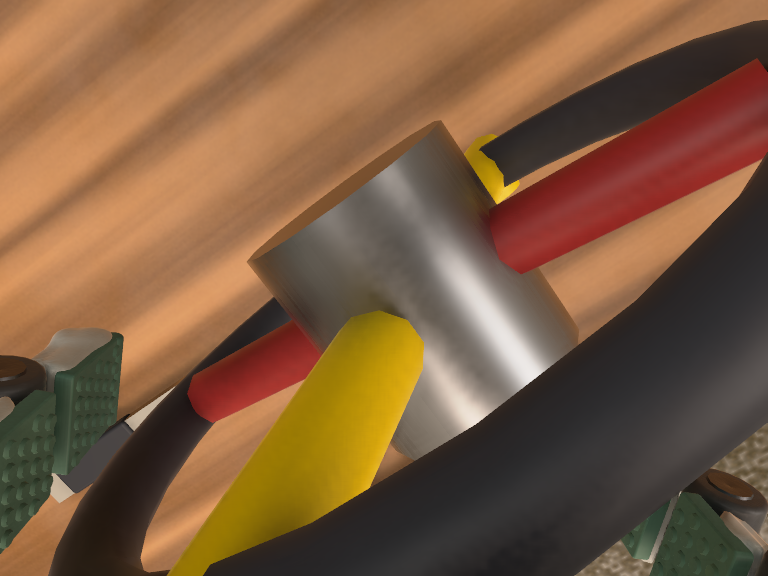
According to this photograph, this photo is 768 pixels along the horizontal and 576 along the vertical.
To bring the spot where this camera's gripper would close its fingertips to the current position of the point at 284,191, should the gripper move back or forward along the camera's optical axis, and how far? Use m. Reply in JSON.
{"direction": "forward", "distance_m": 0.139}

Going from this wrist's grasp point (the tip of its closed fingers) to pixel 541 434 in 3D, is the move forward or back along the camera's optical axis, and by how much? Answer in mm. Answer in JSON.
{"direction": "back", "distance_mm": 93}

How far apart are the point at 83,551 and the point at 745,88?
133 mm

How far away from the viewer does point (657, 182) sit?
0.11 metres

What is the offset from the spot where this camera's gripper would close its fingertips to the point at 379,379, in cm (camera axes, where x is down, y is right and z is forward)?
(-1.6, 0.3, -4.5)

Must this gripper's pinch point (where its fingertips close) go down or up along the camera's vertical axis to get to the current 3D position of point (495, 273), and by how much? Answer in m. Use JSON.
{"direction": "up", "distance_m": 0.034}

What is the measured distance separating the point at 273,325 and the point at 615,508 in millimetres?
162

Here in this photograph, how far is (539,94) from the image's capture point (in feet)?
0.88

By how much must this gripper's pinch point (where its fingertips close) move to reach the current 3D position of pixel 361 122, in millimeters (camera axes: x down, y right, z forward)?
(-105, -7, 129)

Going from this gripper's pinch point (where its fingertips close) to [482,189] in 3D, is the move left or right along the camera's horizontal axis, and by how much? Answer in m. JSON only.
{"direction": "right", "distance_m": 0.024}

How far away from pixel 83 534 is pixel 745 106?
136mm

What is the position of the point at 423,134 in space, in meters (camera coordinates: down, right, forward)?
(-0.031, 0.008, 0.123)

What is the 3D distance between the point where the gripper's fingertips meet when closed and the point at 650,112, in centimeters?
10.5

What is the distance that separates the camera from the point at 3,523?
9.8 centimetres

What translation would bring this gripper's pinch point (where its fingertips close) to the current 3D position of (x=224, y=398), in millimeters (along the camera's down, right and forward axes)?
(-1, -40, 21)

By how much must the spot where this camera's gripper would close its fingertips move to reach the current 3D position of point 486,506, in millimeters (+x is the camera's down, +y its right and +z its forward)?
(-12, 12, -95)

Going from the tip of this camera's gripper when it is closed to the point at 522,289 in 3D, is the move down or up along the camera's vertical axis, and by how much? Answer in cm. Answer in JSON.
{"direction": "up", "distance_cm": 3.1}

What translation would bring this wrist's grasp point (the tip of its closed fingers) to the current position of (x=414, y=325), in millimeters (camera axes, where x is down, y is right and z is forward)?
(-24, 9, -30)

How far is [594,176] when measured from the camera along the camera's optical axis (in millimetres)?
110

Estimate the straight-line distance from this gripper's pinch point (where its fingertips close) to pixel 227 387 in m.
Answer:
0.04
